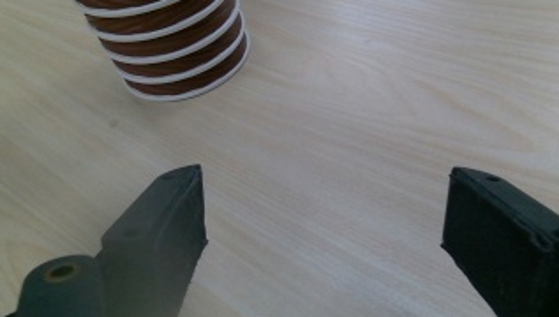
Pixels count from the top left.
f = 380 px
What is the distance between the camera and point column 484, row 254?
8.3 cm.
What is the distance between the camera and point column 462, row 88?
20.2 cm.
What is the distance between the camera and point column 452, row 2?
25.0 cm.
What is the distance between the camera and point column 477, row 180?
8.8 cm.
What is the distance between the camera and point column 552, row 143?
17.2 cm.
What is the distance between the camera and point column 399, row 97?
20.6 cm.
